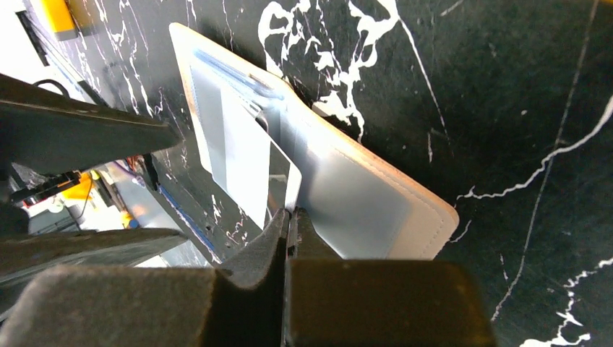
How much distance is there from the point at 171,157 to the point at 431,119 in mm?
265

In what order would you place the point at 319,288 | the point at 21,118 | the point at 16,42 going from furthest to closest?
1. the point at 16,42
2. the point at 21,118
3. the point at 319,288

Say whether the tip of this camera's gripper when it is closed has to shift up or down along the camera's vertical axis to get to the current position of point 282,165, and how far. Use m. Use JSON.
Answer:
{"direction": "up", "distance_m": 0.022}

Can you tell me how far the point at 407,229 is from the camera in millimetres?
104

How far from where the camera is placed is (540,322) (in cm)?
9.6

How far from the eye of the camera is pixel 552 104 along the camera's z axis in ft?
0.223

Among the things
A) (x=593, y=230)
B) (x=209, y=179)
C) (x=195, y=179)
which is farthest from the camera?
(x=195, y=179)

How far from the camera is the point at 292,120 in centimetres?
12.7

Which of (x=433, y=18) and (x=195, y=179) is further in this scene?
(x=195, y=179)

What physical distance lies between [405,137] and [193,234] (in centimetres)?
34.1

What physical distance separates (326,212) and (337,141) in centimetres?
3.5

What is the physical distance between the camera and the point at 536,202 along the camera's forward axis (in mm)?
80

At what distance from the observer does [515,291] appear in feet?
0.319

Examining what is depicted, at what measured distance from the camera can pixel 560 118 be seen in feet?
0.224

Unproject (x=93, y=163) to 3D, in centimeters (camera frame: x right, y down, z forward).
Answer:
(-10.7, -0.7, 15.5)

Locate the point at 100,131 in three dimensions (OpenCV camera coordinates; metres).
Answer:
(-0.092, -0.020, 0.138)

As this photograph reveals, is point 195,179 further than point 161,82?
Yes

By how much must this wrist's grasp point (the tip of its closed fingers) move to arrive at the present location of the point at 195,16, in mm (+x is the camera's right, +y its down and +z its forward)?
(-47, -96, 3)

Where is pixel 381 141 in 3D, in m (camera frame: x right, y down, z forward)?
(0.025, -0.012, 0.107)

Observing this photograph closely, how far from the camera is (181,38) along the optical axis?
0.156m

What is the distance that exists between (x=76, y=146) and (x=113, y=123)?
0.022 m

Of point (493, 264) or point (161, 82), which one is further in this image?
point (161, 82)

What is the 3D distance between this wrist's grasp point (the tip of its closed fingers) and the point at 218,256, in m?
0.234

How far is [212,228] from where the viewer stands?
1.036ft

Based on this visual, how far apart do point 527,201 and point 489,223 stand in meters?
0.014

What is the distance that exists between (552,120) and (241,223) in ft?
0.696

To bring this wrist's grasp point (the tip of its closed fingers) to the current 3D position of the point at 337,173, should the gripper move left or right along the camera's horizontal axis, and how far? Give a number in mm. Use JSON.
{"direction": "right", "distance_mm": 19}
